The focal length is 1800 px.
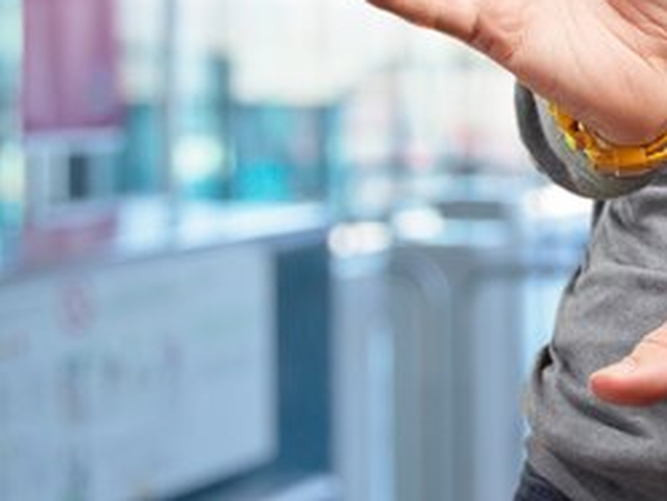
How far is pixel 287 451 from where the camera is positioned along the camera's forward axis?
3.78 m

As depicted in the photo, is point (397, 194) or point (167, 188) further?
point (397, 194)

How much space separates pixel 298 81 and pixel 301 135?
24 centimetres

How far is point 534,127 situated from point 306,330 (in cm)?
245

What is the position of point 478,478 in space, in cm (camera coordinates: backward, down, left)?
(-511, 64, -41)

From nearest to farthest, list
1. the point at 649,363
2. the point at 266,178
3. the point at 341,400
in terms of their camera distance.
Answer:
the point at 649,363 → the point at 341,400 → the point at 266,178

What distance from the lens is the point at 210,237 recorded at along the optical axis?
11.5ft

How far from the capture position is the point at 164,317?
3.37 m

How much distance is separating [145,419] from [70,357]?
252mm

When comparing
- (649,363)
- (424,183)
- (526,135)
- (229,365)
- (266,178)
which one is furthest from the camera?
(424,183)

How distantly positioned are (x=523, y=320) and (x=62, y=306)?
238cm

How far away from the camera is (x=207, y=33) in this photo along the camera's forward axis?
5.96 m

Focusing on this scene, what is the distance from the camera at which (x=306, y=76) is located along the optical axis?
22.8 ft

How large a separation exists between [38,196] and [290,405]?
160 centimetres

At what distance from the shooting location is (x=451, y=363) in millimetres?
5103

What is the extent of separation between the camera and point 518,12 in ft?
3.76

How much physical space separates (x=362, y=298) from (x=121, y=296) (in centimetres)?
188

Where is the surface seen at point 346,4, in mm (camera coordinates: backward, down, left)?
(-7123, -973, -50)

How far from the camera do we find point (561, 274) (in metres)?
5.14

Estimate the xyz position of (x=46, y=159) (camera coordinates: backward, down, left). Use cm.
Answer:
(-521, -26, 81)

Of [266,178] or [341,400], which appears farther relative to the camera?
[266,178]

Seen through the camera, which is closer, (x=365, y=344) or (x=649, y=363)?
(x=649, y=363)

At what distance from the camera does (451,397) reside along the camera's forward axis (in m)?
5.10
